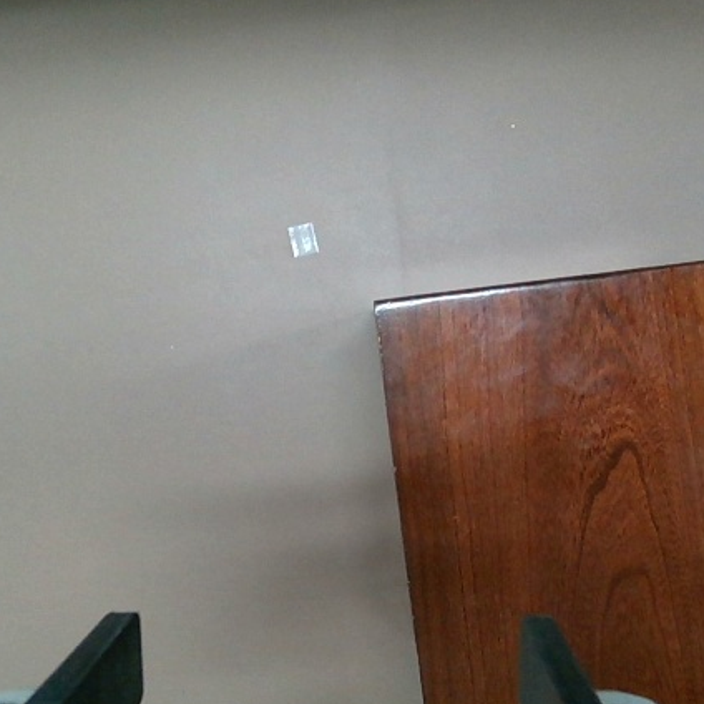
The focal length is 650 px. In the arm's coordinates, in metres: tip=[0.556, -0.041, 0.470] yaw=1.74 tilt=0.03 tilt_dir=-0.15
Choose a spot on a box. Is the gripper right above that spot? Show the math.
Box: at (583, 498)
Going straight down, the gripper lands at: (366, 395)
Gap right in the picture ≈ 0.150 m
Gap up in the picture ≈ -0.047 m
Picture right, in the arm's axes = (cos(yaw), sin(yaw)) = (cos(1.74), sin(1.74)) = (-0.168, 0.986)
Picture up, in the arm's axes = (-sin(yaw), cos(yaw)) = (-0.986, -0.168)
Move = gap right × picture right + gap up × picture up = 0.150 × (-0.168, 0.986) + (-0.047) × (-0.986, -0.168) = (0.021, 0.156) m
Goal = tip + move = (0.556, -0.041) + (0.021, 0.156) = (0.577, 0.115) m
Length of the move = √(0.021² + 0.156²) = 0.157 m
Lined up (within 0.02 m)? 0.157 ≥ 0.02, so no
